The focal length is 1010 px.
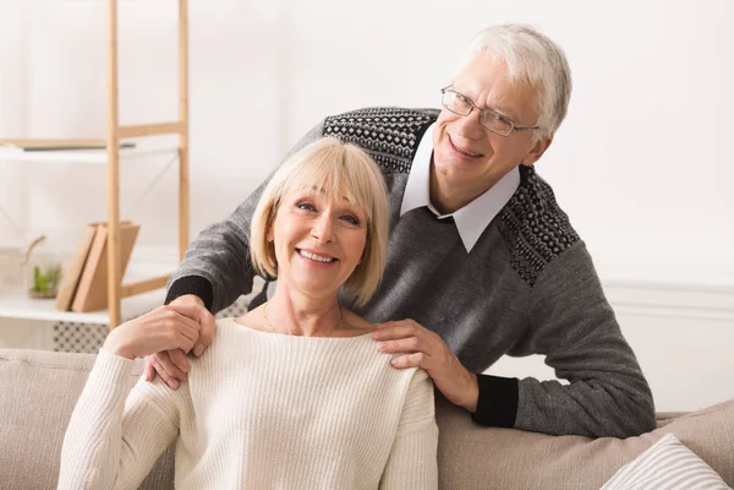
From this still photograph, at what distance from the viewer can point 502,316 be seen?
81.0 inches

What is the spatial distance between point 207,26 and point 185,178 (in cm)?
54

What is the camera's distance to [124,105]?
3.69m

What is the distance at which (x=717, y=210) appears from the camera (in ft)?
10.5

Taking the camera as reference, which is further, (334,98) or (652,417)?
(334,98)

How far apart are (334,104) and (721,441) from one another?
6.70 feet

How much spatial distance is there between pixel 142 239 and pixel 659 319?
1.88 m

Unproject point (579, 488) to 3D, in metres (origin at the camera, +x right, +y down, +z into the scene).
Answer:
(0.37, 0.43, 1.77)

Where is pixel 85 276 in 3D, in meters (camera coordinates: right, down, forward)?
(-0.94, 0.10, 3.35)

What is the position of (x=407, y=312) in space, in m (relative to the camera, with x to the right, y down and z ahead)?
(0.09, 0.14, 2.13)

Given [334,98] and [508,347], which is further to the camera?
[334,98]

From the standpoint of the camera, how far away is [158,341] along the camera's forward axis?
173 cm

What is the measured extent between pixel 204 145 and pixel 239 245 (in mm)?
1580

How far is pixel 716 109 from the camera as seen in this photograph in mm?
3166

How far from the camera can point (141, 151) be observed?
133 inches

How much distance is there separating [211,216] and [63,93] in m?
0.73

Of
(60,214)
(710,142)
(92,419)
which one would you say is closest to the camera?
(92,419)

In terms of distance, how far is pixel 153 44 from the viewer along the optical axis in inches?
143

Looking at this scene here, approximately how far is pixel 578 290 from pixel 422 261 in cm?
32

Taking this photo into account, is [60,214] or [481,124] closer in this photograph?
[481,124]

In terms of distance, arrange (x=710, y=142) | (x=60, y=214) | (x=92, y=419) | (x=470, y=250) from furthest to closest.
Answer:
(x=60, y=214) > (x=710, y=142) > (x=470, y=250) > (x=92, y=419)

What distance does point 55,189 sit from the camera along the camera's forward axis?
383 cm

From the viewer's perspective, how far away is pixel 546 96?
6.26 feet
